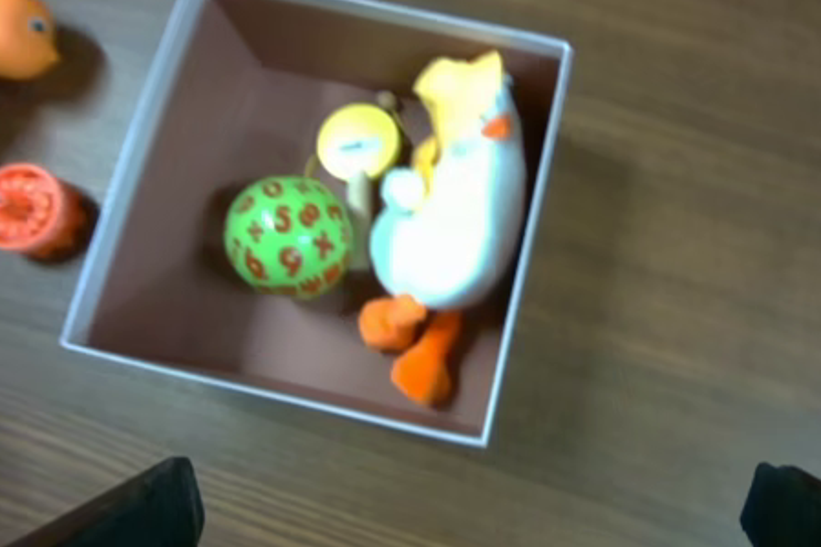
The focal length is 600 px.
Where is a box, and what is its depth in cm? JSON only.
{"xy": [282, 50], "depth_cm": 34.8}
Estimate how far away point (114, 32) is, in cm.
38.4
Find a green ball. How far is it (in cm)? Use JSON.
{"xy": [289, 227], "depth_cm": 29.3}
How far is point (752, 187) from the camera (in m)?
0.369
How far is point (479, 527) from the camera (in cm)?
32.7
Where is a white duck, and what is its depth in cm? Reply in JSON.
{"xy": [445, 236], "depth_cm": 27.9}
